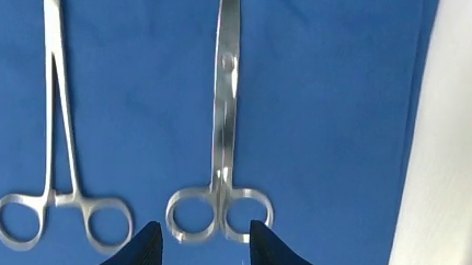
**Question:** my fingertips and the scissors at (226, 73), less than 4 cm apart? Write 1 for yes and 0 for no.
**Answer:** 0

